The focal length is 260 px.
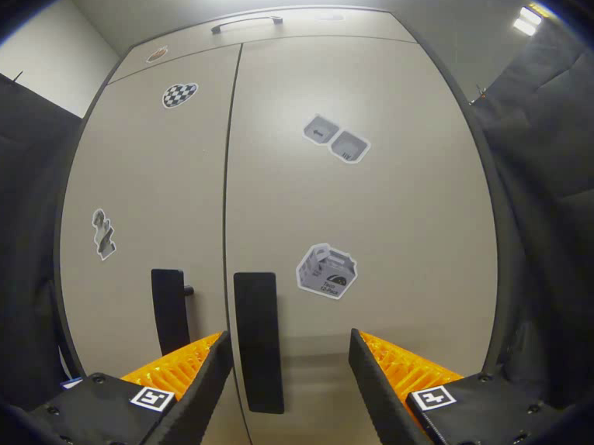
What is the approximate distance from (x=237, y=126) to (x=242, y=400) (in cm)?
28.5

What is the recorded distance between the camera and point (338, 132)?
20.8cm

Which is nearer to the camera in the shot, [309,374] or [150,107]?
[309,374]

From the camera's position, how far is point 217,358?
11.8 centimetres

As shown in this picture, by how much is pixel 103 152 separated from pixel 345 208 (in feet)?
0.99

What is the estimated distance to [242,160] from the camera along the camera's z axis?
0.21m

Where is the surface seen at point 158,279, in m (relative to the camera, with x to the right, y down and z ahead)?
(-0.101, 0.047, 0.159)

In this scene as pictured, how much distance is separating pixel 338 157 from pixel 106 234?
248 millimetres

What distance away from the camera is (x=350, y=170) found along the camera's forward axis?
199 mm

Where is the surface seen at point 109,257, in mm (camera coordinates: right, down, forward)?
(-197, 41, 207)

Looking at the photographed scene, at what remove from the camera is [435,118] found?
0.20 metres

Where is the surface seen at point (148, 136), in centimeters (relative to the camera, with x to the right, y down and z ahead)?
(-16.7, -11.3, 23.3)

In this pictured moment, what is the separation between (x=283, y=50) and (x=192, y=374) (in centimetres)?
36.4

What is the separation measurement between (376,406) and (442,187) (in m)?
0.19

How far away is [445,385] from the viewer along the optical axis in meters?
0.07

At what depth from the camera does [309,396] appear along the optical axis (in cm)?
16.1

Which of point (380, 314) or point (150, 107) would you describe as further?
point (150, 107)

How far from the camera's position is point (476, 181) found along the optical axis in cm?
18.7

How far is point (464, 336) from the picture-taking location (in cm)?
15.9

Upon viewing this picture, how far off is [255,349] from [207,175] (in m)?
0.17
